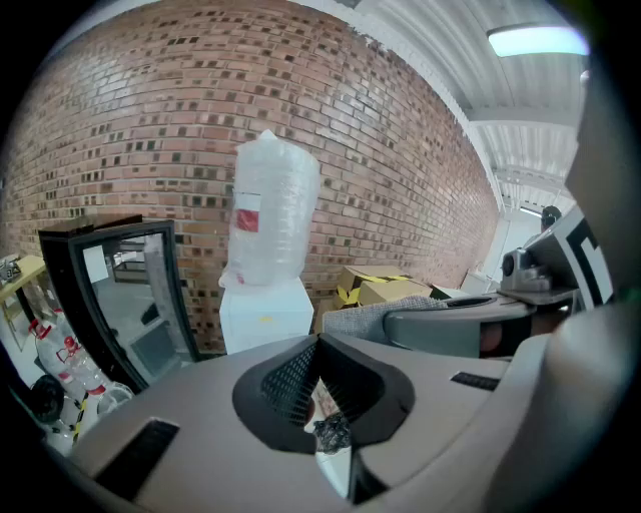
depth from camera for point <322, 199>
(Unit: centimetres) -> Roughly 72.2cm.
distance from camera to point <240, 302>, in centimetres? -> Roughly 40.1cm.
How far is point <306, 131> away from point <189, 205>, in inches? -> Roughly 24.9in.
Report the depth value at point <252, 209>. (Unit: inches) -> Roughly 13.7in.
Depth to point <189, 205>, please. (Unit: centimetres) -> Roughly 51.4cm.
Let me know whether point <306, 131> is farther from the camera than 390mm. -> Yes.
